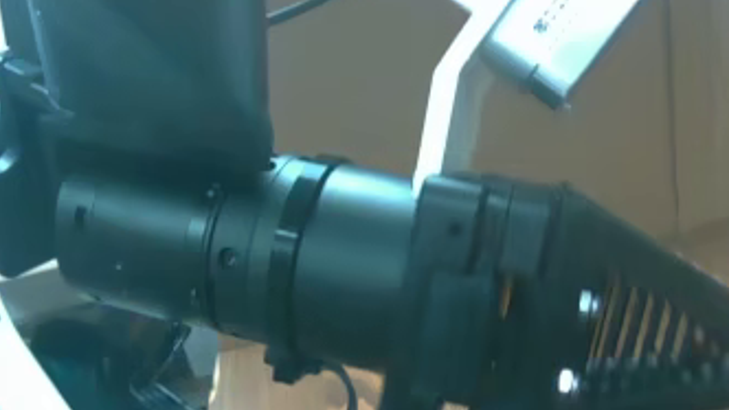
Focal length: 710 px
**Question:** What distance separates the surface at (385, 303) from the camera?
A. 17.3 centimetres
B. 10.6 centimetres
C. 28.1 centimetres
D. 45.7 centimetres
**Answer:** A. 17.3 centimetres

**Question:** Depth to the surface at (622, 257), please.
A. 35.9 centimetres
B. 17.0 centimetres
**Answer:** B. 17.0 centimetres

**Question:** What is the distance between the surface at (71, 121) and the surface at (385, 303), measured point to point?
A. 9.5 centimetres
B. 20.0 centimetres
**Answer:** A. 9.5 centimetres

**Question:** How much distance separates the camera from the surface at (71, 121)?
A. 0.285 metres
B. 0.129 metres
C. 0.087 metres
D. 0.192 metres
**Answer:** D. 0.192 metres

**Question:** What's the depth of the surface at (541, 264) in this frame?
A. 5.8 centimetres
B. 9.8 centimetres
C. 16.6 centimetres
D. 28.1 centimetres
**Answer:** C. 16.6 centimetres

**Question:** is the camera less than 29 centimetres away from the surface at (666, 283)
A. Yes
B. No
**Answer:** A. Yes

